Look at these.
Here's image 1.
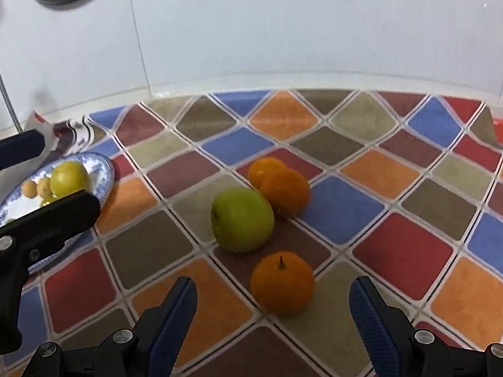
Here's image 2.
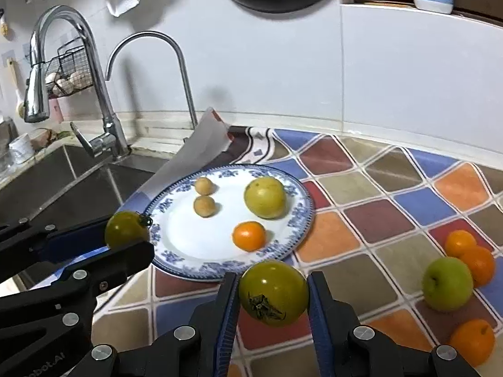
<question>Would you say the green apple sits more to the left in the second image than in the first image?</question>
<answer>no</answer>
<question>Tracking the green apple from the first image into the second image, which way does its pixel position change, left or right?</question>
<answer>right</answer>
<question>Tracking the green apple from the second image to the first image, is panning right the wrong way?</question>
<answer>yes</answer>
